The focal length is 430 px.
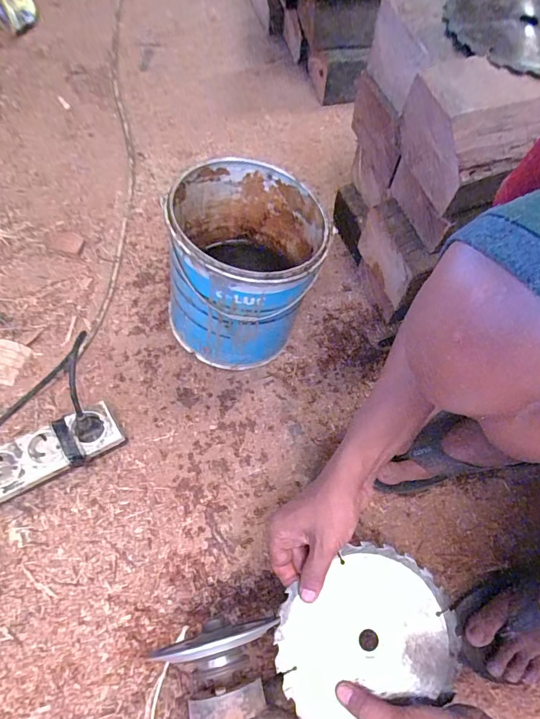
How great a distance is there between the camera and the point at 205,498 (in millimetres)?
556

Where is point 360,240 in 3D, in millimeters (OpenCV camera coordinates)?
(135, -165, 640)

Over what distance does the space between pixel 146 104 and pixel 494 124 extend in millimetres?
733

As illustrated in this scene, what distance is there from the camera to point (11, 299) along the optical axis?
2.330ft

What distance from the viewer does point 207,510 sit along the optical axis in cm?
54.9

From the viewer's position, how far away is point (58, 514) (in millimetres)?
547

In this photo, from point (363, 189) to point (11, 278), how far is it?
58.2cm

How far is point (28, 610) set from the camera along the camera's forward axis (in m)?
0.50

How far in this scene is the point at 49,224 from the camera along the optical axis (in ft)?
2.59

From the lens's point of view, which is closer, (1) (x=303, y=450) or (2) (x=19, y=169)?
(1) (x=303, y=450)

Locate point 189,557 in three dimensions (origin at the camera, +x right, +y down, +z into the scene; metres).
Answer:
(-0.102, 0.256, 0.522)

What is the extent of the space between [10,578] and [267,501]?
325 millimetres

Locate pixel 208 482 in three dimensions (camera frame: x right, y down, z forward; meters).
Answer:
(-0.082, 0.171, 0.567)

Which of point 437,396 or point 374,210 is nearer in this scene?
point 437,396

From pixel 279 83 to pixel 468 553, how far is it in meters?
1.00

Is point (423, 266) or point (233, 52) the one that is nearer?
point (423, 266)

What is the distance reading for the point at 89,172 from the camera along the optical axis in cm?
85.3

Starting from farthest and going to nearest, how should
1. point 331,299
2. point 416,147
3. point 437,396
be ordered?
point 331,299, point 416,147, point 437,396

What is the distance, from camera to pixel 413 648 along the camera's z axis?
1.213 feet

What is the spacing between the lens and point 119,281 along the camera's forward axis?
732 millimetres

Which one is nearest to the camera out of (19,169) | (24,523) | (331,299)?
(24,523)

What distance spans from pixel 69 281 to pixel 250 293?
0.38m

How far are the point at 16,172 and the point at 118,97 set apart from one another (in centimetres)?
25.0
